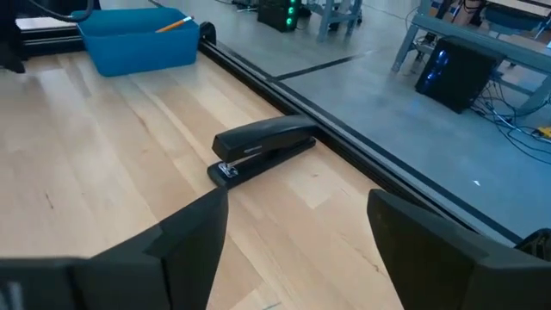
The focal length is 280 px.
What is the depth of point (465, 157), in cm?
194.2
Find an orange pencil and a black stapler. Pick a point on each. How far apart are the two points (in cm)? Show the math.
Orange pencil: at (188, 18), depth ≈ 53.3 cm
Black stapler: at (259, 145), depth ≈ 31.7 cm
Difference across the image ≈ 29.2 cm
Depth difference = 53.3 - 31.7 = 21.6 cm
Total distance = √(difference across the image² + depth difference²) = √(29.2² + 21.6²) = 36.3 cm
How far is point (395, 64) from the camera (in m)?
2.99
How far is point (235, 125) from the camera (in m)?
0.41
